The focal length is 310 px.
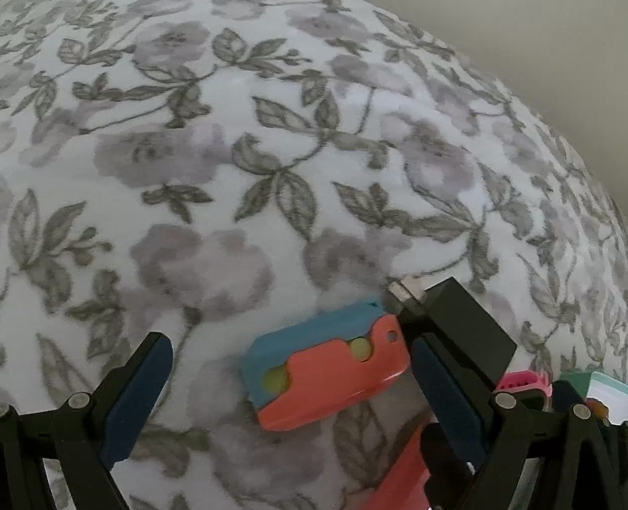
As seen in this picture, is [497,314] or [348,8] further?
[348,8]

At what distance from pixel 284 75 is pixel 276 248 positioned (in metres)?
0.124

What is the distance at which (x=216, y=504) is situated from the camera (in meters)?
0.103

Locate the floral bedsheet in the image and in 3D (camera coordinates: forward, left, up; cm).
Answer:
[190, 155], at (14.7, 6.4, 5.2)

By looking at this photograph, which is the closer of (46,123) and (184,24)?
(46,123)

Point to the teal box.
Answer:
(620,404)

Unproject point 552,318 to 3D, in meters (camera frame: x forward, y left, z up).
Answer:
(0.180, -0.180, -0.048)

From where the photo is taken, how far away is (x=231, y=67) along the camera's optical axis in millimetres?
179

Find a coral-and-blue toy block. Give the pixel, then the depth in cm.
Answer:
[323, 368], 11.7 cm

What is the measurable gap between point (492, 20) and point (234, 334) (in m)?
0.392

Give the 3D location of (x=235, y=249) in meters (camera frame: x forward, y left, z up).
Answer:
(0.143, 0.037, 0.003)

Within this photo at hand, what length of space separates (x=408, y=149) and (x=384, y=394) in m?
0.143

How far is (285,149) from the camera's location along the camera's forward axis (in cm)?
16.0

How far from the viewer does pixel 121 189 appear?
0.445 ft

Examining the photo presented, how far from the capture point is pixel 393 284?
0.468 feet

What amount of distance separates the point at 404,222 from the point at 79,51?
0.284m

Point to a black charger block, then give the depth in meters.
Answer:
[463,322], 0.119 meters

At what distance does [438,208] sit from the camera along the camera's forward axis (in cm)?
17.6

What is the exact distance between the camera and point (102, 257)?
125mm

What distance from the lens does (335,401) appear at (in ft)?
0.375

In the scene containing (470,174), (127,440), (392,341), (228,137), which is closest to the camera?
(127,440)
